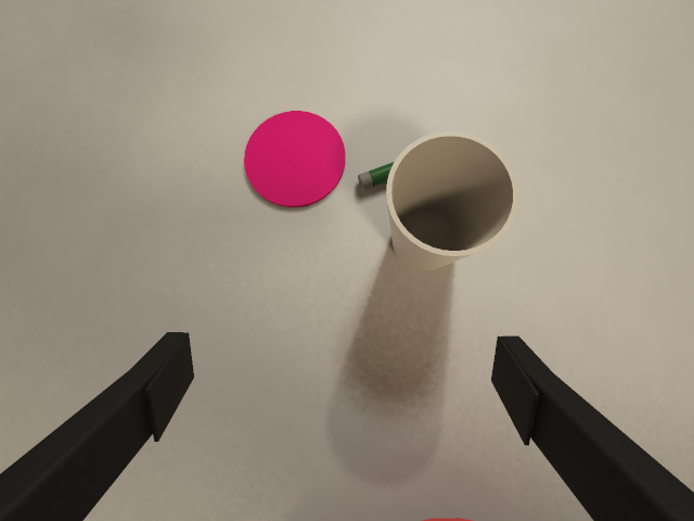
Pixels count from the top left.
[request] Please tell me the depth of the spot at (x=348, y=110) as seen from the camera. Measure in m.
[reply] 0.376 m
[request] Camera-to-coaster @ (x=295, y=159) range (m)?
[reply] 0.364 m
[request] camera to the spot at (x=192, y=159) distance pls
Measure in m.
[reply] 0.372 m
